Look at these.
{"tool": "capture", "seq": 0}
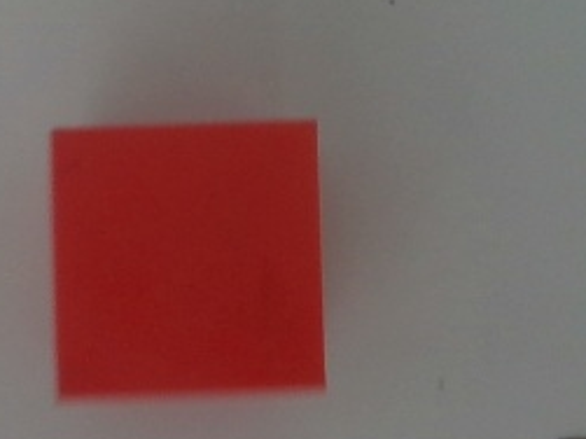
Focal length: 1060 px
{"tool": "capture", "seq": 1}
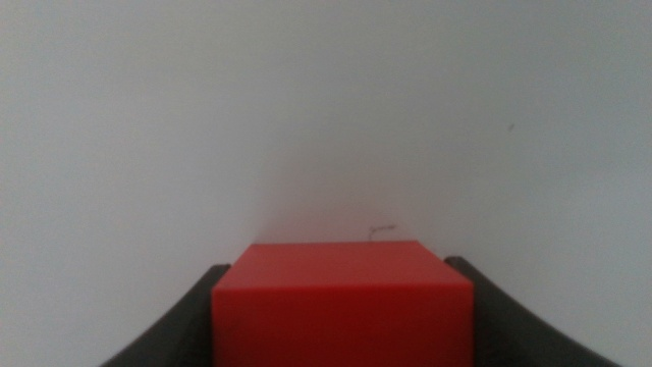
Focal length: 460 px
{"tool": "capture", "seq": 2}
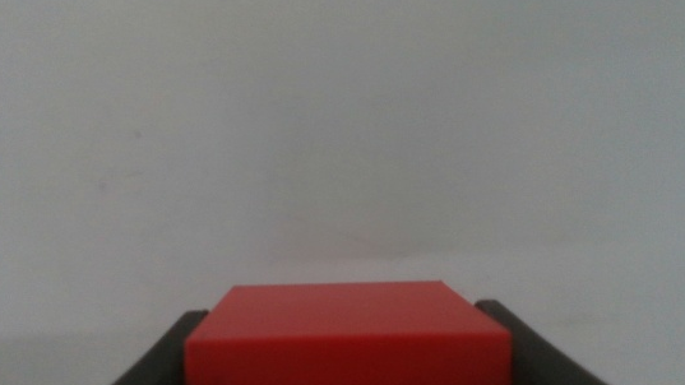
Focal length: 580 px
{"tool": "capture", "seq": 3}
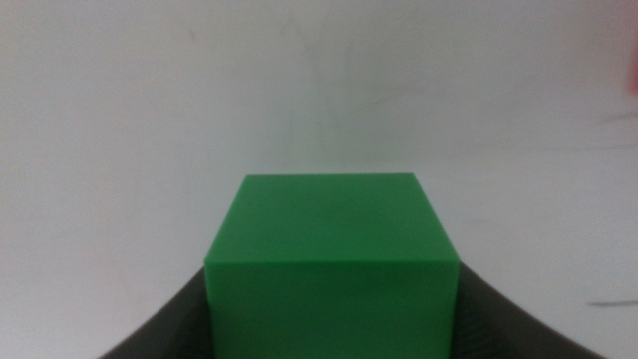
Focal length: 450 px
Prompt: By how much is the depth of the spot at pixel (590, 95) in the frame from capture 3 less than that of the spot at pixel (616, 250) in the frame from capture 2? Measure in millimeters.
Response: 48 millimeters

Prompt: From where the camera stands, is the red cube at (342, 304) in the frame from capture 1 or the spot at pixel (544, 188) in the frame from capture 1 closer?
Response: the red cube at (342, 304) in the frame from capture 1

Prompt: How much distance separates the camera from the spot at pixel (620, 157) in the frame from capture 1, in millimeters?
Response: 150 millimeters

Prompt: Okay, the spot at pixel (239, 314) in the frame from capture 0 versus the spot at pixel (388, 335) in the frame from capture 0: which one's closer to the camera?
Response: the spot at pixel (239, 314) in the frame from capture 0

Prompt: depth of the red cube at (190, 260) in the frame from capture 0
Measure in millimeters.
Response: 192 millimeters

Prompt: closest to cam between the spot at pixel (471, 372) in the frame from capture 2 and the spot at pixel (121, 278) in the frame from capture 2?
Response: the spot at pixel (471, 372) in the frame from capture 2

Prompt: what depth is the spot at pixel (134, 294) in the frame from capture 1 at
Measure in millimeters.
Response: 151 millimeters

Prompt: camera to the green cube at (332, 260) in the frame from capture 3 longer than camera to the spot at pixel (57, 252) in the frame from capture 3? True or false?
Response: false

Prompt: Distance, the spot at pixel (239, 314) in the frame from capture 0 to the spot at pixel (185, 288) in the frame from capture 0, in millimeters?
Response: 11 millimeters

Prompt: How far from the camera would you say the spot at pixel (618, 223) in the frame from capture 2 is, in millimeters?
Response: 207 millimeters

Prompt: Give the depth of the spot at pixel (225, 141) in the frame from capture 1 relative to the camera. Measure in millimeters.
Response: 149 millimeters

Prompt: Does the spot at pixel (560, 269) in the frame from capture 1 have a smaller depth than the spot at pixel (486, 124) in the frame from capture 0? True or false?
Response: true

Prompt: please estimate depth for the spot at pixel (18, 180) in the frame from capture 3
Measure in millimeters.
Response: 166 millimeters

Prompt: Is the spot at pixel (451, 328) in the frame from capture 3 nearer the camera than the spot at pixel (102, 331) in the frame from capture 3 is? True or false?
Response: true

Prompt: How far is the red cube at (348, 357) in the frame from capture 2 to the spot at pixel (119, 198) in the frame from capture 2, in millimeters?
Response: 113 millimeters

